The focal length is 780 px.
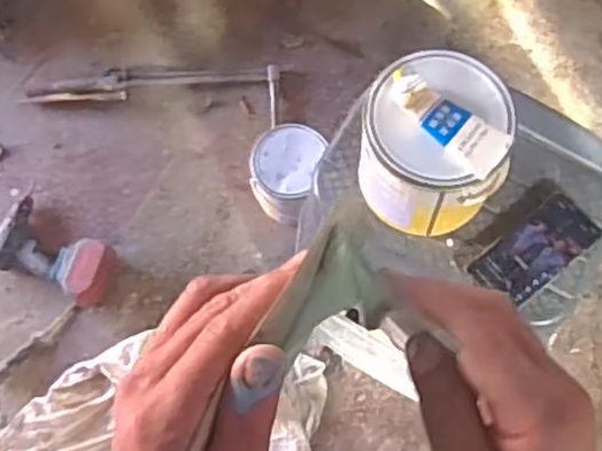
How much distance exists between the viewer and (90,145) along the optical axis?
170.5cm

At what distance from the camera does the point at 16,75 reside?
5.786 feet

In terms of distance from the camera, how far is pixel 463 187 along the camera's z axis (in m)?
0.807

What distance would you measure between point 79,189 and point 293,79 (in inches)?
20.10

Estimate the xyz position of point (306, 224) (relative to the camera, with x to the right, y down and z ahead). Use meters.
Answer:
(0.008, -0.001, 1.042)

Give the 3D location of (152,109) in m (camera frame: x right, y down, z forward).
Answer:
(-0.321, -0.251, 1.710)

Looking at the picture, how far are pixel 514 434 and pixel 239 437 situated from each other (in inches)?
4.52

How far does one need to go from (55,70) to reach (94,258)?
48.2cm

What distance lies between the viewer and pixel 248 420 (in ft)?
1.085

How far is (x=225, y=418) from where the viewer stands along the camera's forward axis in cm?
33.0

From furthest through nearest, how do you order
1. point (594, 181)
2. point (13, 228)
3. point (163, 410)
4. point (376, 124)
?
point (13, 228), point (594, 181), point (376, 124), point (163, 410)

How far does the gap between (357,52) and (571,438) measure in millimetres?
1445

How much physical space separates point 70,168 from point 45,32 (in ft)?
1.142

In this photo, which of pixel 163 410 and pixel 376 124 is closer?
pixel 163 410

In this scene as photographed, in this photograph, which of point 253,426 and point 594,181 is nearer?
point 253,426

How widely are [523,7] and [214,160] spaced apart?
77.1cm

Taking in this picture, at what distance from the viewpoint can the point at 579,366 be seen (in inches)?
57.05

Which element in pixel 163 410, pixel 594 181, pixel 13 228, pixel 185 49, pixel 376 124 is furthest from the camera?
pixel 185 49

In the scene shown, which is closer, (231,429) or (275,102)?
(231,429)

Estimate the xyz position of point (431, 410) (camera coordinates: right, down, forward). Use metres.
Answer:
(0.057, 0.081, 0.340)

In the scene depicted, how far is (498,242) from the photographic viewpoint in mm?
909

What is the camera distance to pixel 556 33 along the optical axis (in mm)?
1720

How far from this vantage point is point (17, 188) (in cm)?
165.8
